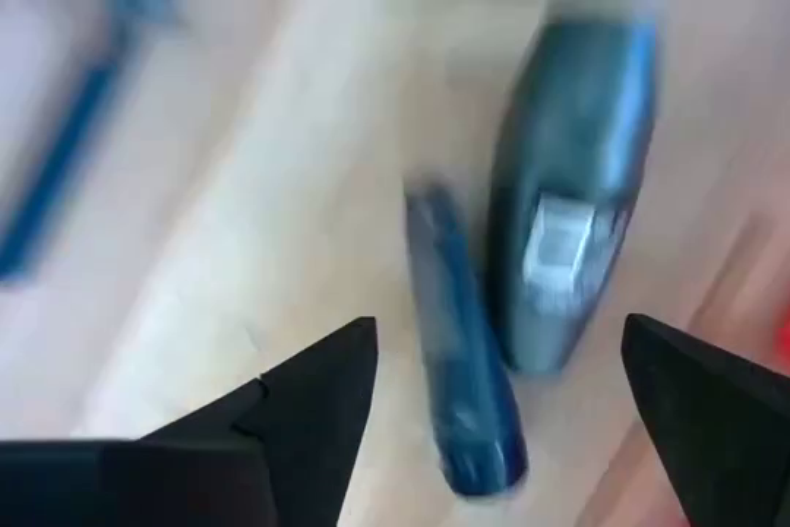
Is a leftward sweep from the image centre the one that risks meeting the grey tube near (572, 220)? Answer: no
After mirroring the image left-to-right, which would appear higher, the grey tube near (572, 220) or the flat dark packet near (463, 366)? Answer: the grey tube
